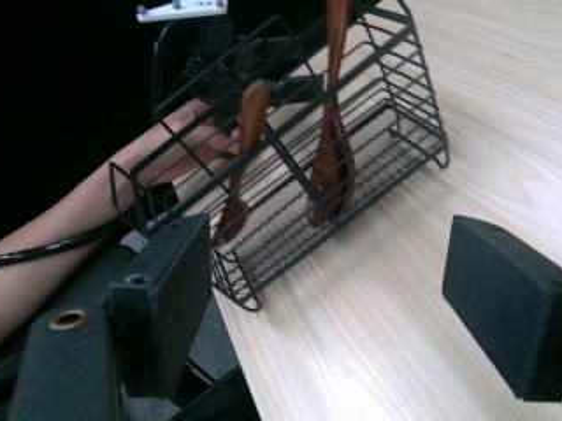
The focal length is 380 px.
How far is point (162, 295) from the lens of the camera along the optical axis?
0.070m

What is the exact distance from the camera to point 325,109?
268mm

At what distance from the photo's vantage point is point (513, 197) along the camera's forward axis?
26.1 cm

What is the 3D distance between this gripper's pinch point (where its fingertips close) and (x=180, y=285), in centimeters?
4.7

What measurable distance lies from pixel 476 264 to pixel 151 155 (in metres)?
0.256

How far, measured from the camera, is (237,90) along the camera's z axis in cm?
33.6

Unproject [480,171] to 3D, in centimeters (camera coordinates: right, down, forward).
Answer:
(15.2, -3.0, 28.5)

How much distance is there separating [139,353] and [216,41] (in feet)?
1.071

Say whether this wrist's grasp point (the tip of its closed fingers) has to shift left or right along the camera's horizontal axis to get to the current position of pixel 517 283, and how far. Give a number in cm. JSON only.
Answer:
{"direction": "right", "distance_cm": 3.4}

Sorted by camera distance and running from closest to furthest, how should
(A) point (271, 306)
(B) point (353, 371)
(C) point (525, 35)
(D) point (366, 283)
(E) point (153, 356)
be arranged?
(E) point (153, 356)
(B) point (353, 371)
(D) point (366, 283)
(A) point (271, 306)
(C) point (525, 35)

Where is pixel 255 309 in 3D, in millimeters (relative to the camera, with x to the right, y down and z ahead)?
(-21, 81, 312)

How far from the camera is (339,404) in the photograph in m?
0.242

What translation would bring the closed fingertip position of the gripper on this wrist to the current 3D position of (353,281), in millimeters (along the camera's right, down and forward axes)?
(43, 45, 174)

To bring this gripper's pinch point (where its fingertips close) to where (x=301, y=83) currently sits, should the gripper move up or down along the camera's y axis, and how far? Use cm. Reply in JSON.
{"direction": "up", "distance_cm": 12.5}

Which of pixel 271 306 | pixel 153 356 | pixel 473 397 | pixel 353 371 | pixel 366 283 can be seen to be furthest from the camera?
pixel 271 306

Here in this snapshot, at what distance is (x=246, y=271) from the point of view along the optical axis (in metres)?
0.343

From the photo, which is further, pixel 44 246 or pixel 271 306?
pixel 44 246

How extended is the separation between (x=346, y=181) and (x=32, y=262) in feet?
1.049

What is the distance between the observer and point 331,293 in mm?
290

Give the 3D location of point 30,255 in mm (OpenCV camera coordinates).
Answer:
(-245, 44, 376)

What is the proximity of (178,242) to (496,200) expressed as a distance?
253 mm

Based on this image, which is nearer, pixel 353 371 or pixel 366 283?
pixel 353 371

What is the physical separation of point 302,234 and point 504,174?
165 millimetres

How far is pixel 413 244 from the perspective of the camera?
10.98 inches

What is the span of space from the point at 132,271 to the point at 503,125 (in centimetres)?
31.4

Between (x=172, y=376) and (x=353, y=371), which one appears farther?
(x=353, y=371)

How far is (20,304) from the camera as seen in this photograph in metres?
0.379
